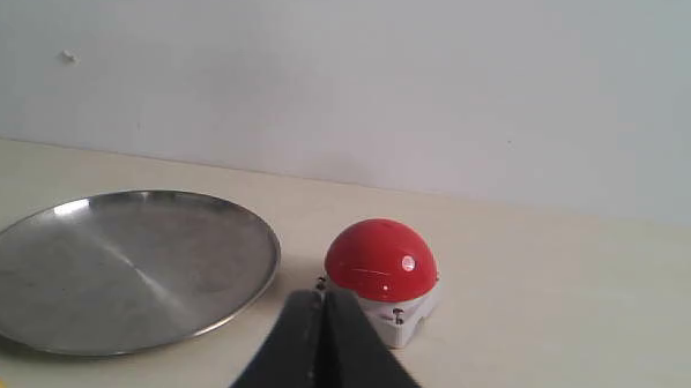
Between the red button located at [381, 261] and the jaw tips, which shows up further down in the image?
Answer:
the jaw tips
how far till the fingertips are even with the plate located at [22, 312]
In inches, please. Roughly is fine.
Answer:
about 11 inches
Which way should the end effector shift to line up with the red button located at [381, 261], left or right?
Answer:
right
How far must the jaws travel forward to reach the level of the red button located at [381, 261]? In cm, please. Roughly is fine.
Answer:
about 28 centimeters
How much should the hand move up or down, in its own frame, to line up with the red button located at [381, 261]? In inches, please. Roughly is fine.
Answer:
5 inches down
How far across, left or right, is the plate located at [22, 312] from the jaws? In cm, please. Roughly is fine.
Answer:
23 centimeters left
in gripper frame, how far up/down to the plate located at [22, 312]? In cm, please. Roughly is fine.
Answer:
18 centimeters down
